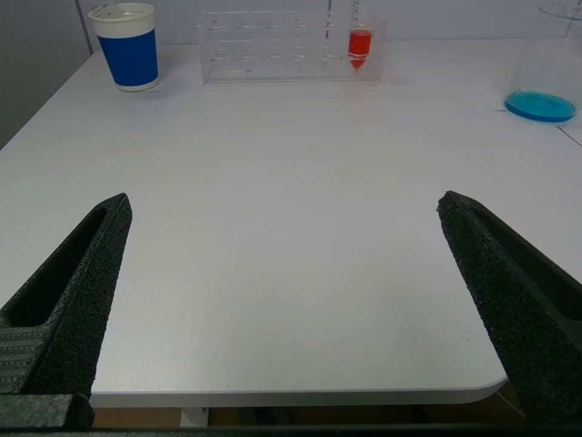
Quick one: the surface at (x=115, y=58) or the surface at (x=103, y=246), which is farther out from the camera?
=> the surface at (x=115, y=58)
Quick one: the surface at (x=161, y=345) or the surface at (x=53, y=112), which is farther out from the camera?
=> the surface at (x=53, y=112)
Quick one: the surface at (x=130, y=149) or the surface at (x=430, y=225), which is farther out from the camera?
=> the surface at (x=130, y=149)
Find the distance between the surface at (x=440, y=125) and the camera.
=> 0.444 meters
Q: distance between the surface at (x=115, y=58) and the surface at (x=53, y=112)?
=> 0.102 meters
how far between the surface at (x=130, y=149) and the surface at (x=161, y=345)
=> 0.238 meters
The surface at (x=440, y=125) and the surface at (x=103, y=246): distance?
=> 0.421 meters
